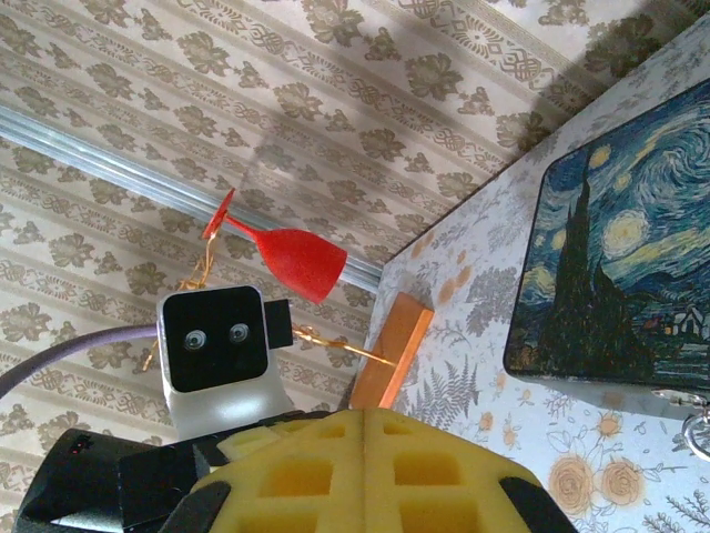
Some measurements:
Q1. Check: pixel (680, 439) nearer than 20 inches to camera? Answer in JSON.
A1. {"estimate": true}

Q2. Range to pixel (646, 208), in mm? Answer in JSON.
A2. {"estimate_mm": 248}

